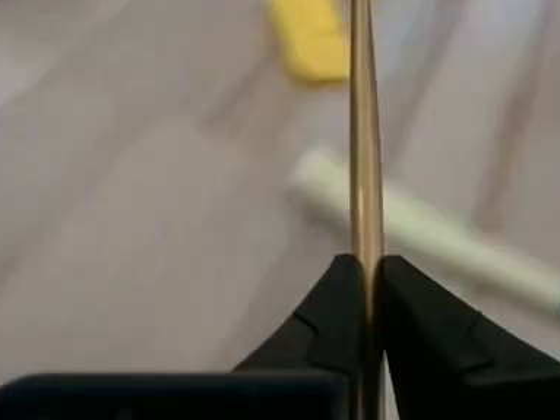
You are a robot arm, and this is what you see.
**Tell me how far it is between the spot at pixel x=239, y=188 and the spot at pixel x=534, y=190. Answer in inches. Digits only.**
5.1

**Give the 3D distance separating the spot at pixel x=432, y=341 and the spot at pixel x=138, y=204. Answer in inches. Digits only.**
4.9

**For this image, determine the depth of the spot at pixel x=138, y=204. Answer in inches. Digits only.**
6.6

